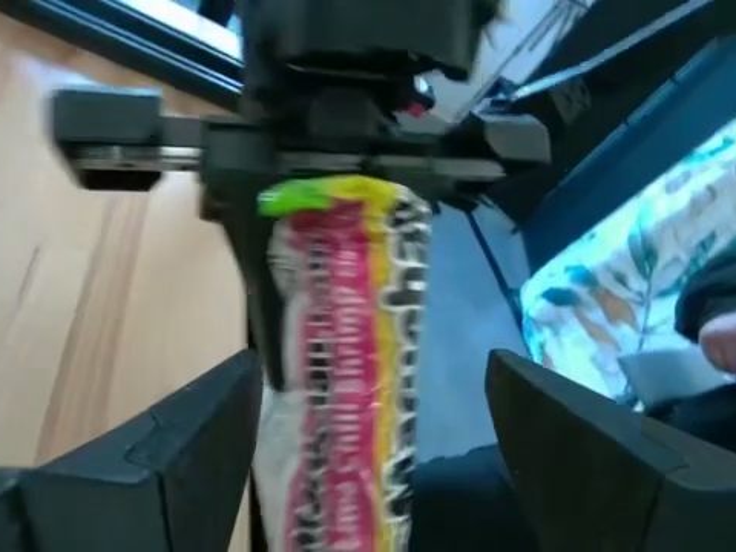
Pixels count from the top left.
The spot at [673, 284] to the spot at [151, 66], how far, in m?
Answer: Approximately 2.110 metres.
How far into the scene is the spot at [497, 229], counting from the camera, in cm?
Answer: Approximately 299.6 centimetres.
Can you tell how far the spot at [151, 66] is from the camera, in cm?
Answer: Approximately 41.3 centimetres.
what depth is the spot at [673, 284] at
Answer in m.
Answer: Approximately 2.009 metres.
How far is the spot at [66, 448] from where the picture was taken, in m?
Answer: Approximately 0.202 metres.
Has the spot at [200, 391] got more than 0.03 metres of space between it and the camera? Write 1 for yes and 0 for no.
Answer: 1
